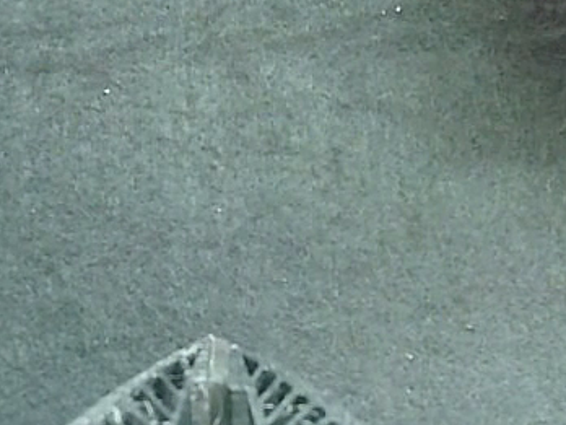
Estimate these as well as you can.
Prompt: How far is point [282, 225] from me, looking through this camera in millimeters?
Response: About 158 mm

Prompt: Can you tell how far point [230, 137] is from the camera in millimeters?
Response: About 164 mm

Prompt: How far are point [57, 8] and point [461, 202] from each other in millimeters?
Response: About 103 mm

